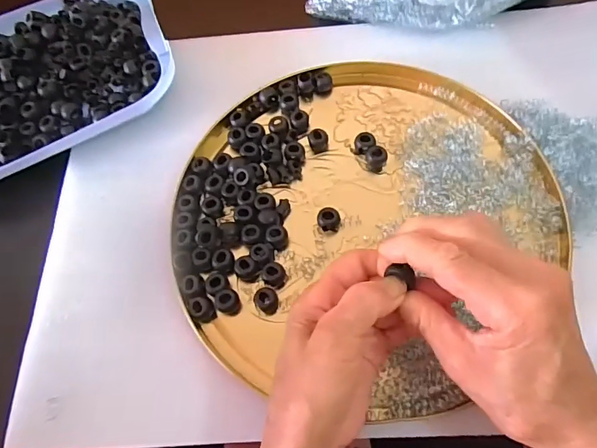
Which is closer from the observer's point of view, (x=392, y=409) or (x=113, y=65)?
(x=392, y=409)

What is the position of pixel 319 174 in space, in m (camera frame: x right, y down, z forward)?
(0.018, -0.041, 0.368)

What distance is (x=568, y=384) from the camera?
0.200 m

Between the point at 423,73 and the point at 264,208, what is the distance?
189 millimetres

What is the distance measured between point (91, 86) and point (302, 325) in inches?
11.86

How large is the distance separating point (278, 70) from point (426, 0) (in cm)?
15.0

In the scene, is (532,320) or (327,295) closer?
(532,320)

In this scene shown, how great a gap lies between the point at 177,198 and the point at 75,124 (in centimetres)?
12.6

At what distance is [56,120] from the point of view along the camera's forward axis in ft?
1.254

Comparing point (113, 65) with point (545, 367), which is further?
point (113, 65)

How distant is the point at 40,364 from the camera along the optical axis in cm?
31.3

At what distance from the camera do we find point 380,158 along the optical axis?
1.164 ft

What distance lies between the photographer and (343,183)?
361 mm

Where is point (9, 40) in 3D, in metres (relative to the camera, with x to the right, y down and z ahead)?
(-0.264, -0.167, 0.398)

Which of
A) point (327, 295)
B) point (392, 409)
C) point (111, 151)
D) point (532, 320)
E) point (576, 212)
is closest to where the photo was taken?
point (532, 320)

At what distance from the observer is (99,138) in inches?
15.50

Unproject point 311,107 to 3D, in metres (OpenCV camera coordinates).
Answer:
(0.011, -0.106, 0.396)

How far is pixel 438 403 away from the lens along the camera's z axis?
0.283 m

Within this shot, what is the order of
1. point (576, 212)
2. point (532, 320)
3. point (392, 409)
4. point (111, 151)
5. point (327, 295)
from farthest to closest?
point (111, 151)
point (576, 212)
point (392, 409)
point (327, 295)
point (532, 320)

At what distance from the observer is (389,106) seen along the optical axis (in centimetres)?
38.8

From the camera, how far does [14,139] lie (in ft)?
1.226

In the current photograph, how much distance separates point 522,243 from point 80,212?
1.154 feet

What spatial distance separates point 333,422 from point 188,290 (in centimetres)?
14.6
